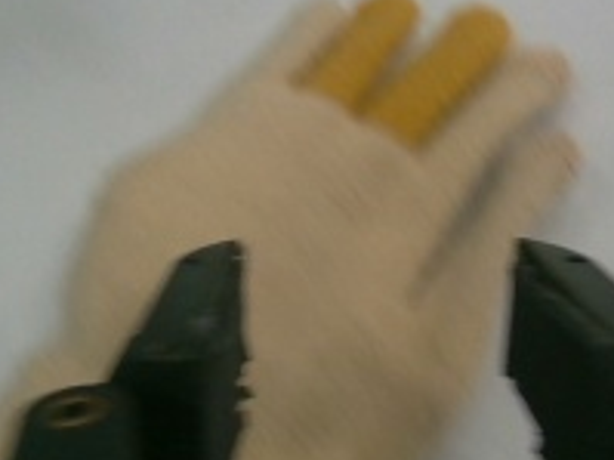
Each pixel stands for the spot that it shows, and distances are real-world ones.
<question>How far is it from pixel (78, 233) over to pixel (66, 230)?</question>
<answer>My estimate is 4mm.</answer>
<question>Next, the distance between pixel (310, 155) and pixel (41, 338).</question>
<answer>Around 81mm.</answer>
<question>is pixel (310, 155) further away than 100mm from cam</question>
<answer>Yes.</answer>
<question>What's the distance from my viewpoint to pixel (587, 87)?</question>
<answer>202mm or so.</answer>
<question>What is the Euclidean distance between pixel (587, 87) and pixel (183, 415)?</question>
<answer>My estimate is 175mm.</answer>
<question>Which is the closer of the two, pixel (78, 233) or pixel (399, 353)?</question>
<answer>Pixel (399, 353), I think.</answer>
